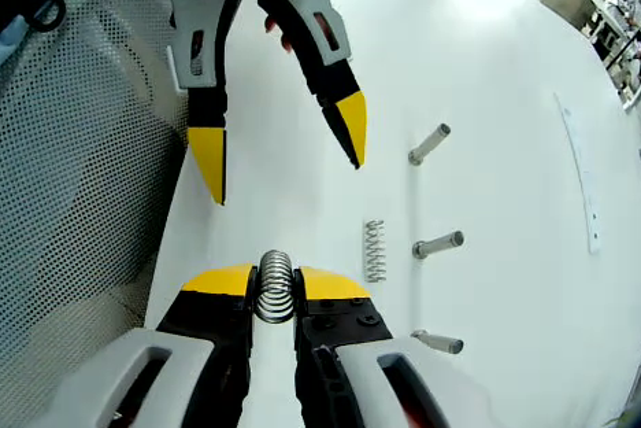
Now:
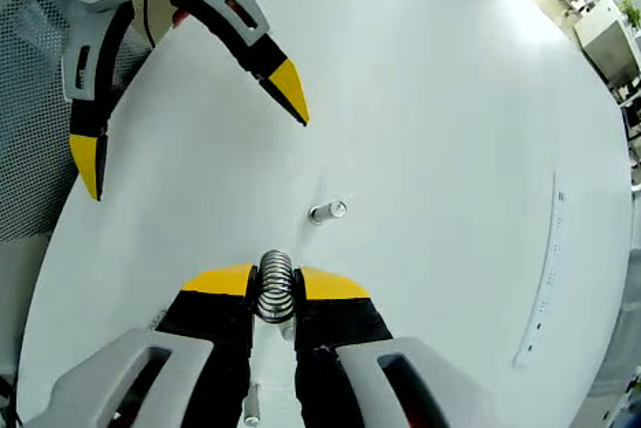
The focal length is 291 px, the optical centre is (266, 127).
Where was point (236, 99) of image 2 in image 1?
hidden
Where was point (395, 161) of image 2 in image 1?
[445, 109]
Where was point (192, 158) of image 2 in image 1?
[294, 142]
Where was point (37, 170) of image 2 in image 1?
[117, 200]
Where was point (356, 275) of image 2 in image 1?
[456, 203]
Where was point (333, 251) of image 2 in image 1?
[434, 188]
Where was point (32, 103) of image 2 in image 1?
[106, 121]
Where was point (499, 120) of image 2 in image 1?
[499, 66]
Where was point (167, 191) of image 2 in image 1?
[282, 177]
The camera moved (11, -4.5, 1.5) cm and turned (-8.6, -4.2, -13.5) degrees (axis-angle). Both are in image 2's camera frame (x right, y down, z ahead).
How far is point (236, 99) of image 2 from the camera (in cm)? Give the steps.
Match in image 1: hidden, so can't triangulate
Depth ~ 27.2 cm
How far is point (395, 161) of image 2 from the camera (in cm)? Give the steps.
Match in image 1: (445, 109)
Lens distortion: too large to triangulate
Depth ~ 26.5 cm
